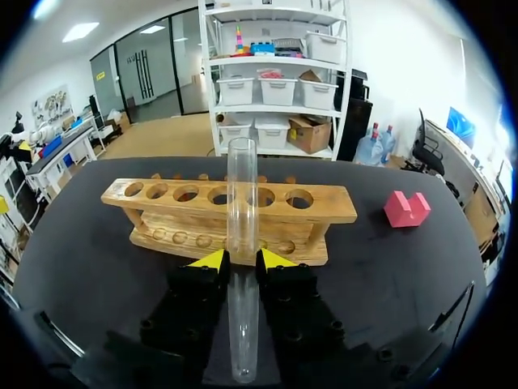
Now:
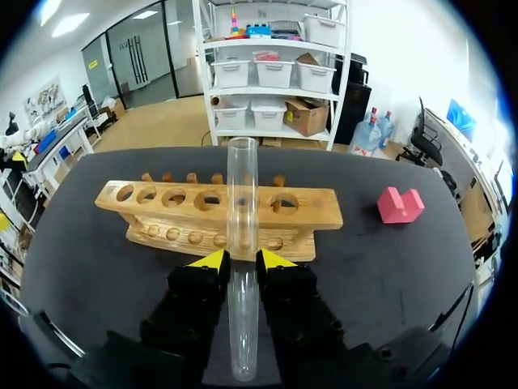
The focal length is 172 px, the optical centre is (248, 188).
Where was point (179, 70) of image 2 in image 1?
[184, 87]
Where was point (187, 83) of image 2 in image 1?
[192, 100]
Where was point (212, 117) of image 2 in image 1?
[217, 135]
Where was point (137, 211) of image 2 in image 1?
[147, 205]
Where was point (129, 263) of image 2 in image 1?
[131, 266]
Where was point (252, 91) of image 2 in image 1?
[257, 108]
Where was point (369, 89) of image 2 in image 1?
[370, 104]
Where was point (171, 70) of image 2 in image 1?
[177, 87]
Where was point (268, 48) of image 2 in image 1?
[272, 65]
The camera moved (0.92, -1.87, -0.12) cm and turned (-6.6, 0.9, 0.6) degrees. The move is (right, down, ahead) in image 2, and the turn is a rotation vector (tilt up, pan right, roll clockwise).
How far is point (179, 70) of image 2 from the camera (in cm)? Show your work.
Same point in image 1: (184, 87)
Lens distortion: too large to triangulate
Depth ≈ 251.2 cm
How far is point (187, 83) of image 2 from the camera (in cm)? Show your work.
Same point in image 1: (192, 100)
Lens distortion: too large to triangulate
Depth ≈ 271.9 cm
